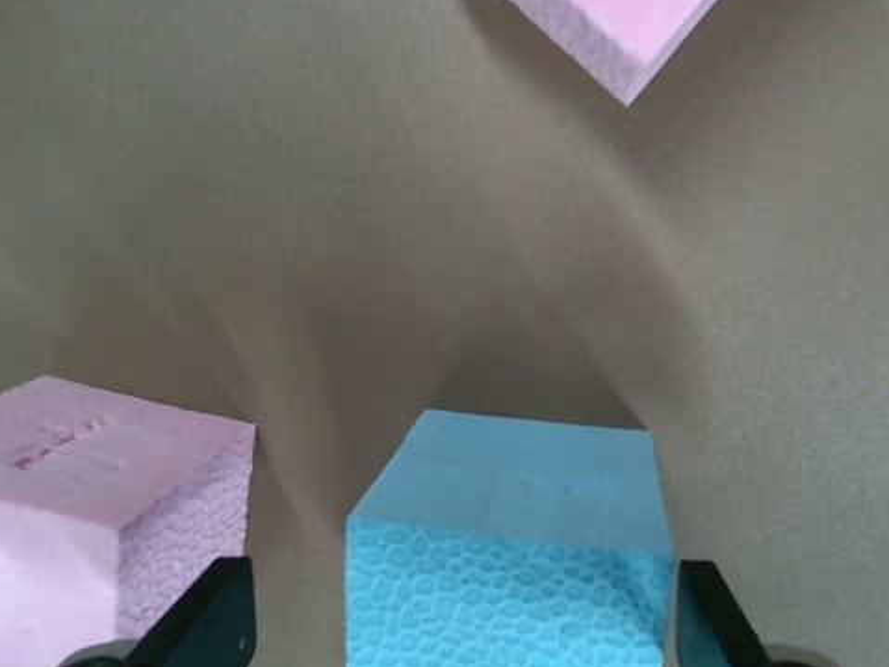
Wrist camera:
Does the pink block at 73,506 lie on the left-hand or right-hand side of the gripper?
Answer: The pink block at 73,506? left.
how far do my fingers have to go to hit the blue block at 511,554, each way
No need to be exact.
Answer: 1 cm right, 3 cm up and 4 cm back, relative to the hand.
